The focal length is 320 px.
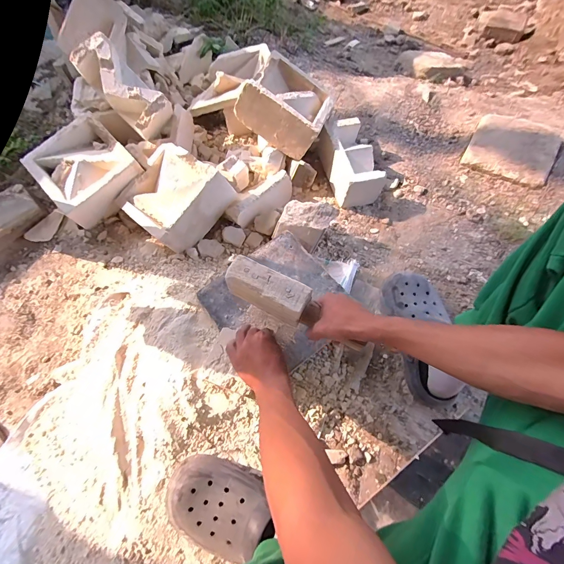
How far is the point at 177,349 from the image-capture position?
22.95 inches

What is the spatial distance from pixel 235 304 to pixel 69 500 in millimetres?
432

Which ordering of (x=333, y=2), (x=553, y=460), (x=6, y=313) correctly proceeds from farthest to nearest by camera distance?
(x=333, y=2)
(x=6, y=313)
(x=553, y=460)

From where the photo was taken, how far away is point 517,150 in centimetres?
80.1

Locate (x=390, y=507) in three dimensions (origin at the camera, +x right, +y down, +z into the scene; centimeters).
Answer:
(15.6, 32.3, 45.4)

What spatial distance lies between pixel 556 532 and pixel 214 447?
459mm

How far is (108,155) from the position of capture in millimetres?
736

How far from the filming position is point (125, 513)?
0.501 m

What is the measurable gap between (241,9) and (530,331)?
1.312 metres

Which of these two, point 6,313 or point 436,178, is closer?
point 6,313

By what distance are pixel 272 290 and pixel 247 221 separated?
294 mm

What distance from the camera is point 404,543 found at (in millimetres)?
301

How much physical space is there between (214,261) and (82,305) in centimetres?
29.7

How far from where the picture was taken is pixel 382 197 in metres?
0.824

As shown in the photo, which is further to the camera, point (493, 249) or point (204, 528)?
point (493, 249)

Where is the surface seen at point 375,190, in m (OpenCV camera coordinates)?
(0.245, -0.238, 0.827)

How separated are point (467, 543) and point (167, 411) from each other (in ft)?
1.483

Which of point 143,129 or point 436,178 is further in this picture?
point 436,178

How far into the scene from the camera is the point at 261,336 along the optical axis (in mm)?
507

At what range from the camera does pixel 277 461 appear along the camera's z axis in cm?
28.7

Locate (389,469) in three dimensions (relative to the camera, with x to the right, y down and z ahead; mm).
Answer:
(196, 344, 579)

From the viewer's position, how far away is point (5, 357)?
655mm

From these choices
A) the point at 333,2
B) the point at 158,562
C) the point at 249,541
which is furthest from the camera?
the point at 333,2
